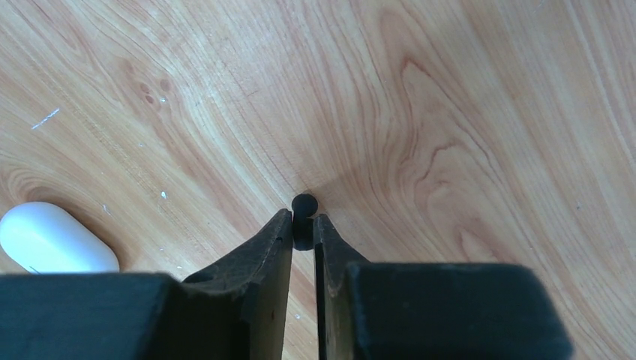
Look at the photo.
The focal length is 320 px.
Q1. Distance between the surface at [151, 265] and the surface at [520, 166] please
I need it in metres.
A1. Roughly 0.205m.

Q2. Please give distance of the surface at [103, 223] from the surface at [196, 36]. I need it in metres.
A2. Roughly 0.123m.

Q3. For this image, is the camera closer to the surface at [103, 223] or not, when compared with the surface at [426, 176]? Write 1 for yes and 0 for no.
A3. 0

